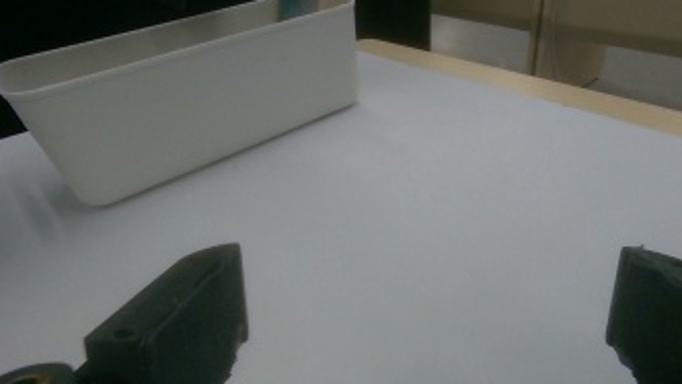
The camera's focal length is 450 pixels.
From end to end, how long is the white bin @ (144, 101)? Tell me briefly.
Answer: Maybe 25.5 centimeters.
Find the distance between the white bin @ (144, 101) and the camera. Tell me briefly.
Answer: Roughly 31.5 centimeters.
